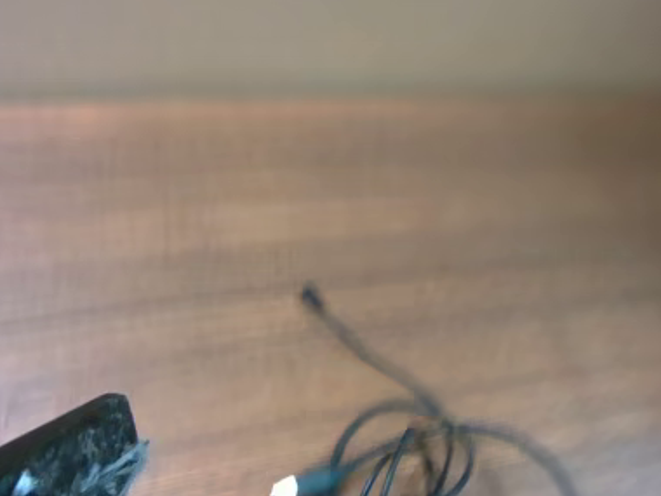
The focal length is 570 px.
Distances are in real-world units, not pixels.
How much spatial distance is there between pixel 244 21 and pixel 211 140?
0.110 metres

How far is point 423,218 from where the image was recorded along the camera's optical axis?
0.492 metres

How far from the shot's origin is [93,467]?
90 millimetres

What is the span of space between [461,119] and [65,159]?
37.2cm

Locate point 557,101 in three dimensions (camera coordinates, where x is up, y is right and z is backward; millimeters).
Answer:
(172, 266, -626)

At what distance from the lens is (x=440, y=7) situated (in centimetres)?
53.4

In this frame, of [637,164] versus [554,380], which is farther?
[637,164]

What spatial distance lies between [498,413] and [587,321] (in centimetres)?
12.0

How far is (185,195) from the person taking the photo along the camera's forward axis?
0.484 m

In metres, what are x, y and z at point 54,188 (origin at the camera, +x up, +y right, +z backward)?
(0.047, -0.214, -0.477)

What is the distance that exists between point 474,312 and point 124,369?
24.9 cm

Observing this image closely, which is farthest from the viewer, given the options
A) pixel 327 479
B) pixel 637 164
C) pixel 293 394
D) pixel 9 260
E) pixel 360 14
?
pixel 637 164

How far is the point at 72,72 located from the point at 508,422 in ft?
1.544

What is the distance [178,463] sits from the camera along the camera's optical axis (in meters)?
0.353

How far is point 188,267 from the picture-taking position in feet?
1.448

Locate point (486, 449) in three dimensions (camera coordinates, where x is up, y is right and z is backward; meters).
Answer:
(-0.135, 0.104, -0.368)

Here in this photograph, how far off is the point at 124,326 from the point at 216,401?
8.5 cm

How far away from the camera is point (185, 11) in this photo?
1.646ft

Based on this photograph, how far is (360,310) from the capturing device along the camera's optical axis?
42.8 cm

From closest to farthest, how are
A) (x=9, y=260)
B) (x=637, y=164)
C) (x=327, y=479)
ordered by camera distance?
(x=327, y=479) < (x=9, y=260) < (x=637, y=164)

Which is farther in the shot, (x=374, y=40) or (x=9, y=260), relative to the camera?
(x=374, y=40)

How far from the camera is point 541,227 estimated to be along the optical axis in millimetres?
499
